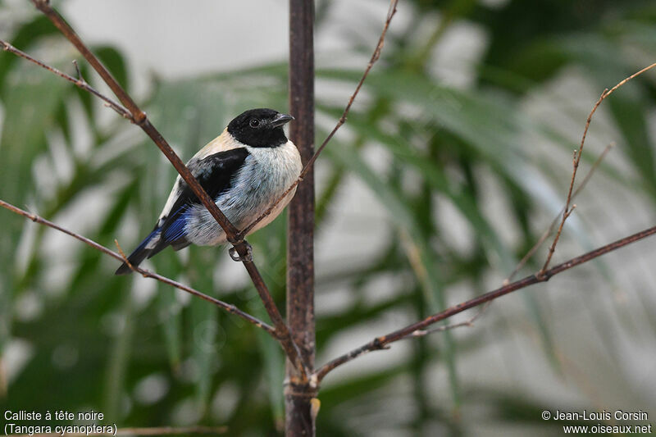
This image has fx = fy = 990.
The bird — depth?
about 20.4 inches

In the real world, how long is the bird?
about 4.8 inches

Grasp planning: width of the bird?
about 2.0 inches

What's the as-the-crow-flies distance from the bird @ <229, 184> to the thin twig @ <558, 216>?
about 7.1 inches

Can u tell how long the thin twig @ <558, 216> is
about 3.8 inches

